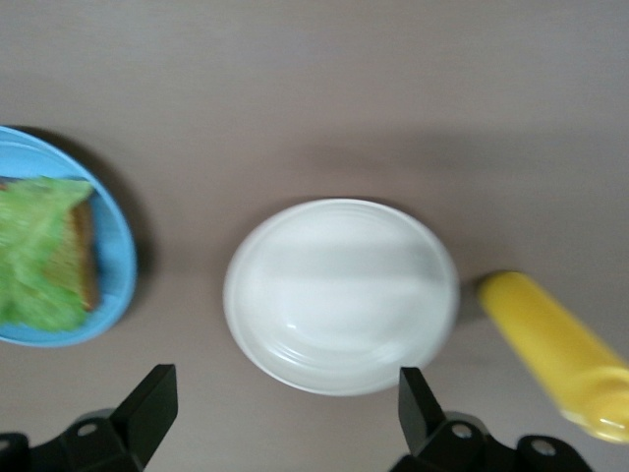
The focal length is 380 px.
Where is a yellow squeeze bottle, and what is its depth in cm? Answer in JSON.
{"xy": [582, 374], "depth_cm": 23.8}
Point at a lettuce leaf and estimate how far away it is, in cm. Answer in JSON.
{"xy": [35, 206], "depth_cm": 28.6}
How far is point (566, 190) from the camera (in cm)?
31.2
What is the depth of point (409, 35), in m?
0.269
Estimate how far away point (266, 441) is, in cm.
41.8
